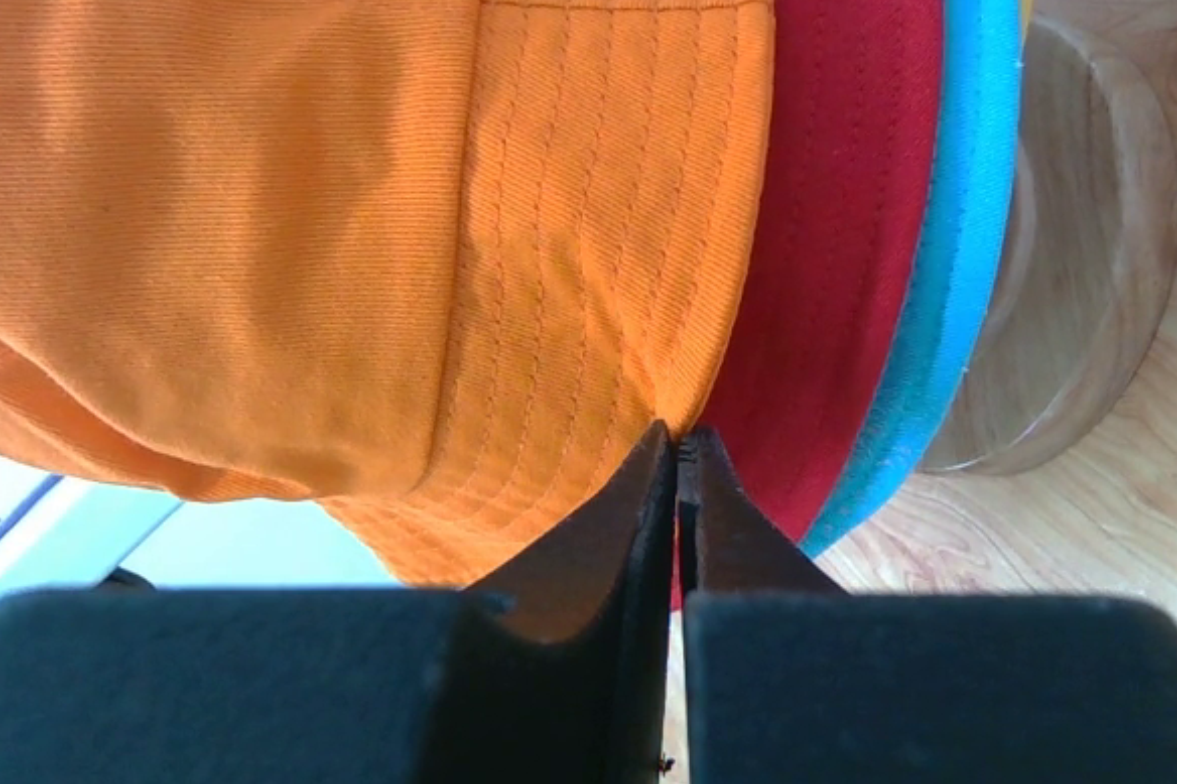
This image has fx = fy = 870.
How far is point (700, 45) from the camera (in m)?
0.140
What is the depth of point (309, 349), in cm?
14.3
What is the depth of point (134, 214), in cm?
13.4
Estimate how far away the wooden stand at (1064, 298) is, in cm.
25.3
